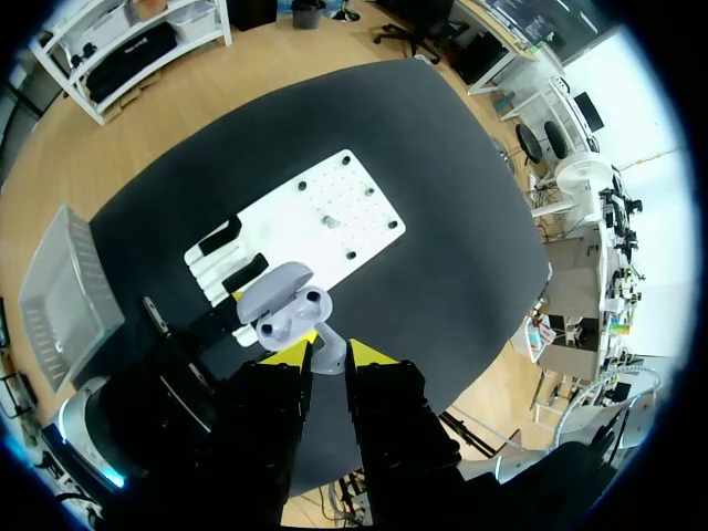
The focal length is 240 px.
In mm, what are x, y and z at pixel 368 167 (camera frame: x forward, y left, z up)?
(353, -49, 145)

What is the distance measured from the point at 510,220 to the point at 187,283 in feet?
2.068

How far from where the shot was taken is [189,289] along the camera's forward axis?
0.936 ft

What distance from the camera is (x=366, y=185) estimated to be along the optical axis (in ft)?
1.128

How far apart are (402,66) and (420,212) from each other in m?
0.375

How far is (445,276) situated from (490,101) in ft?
7.370

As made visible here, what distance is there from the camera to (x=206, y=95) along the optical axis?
1025mm

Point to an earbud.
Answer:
[323, 358]

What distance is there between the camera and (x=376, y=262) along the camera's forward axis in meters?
0.343

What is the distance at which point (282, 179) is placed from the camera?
0.324 metres

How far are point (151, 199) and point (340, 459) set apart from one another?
55.0 cm

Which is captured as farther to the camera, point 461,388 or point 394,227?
point 461,388

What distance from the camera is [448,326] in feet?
1.193

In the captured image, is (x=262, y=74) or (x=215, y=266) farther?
(x=262, y=74)

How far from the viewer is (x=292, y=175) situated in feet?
1.075

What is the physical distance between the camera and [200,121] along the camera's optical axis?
1.018m

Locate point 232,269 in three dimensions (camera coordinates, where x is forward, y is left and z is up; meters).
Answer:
(0.295, 0.143, -0.015)

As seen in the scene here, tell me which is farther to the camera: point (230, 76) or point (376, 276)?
point (230, 76)
